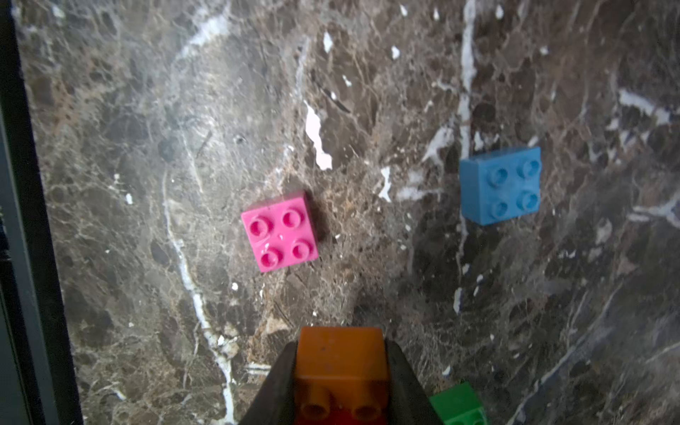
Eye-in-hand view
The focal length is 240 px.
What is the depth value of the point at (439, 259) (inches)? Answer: About 6.1 in from the camera.
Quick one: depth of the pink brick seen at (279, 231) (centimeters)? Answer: That's 12.0 cm.
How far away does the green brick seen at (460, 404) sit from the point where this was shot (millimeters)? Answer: The green brick seen at (460, 404) sits about 174 mm away.
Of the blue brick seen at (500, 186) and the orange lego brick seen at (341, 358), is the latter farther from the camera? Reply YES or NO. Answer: NO
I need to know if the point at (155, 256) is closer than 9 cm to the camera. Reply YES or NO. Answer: NO
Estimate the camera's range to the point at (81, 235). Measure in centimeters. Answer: Somewhere near 13.2 cm.
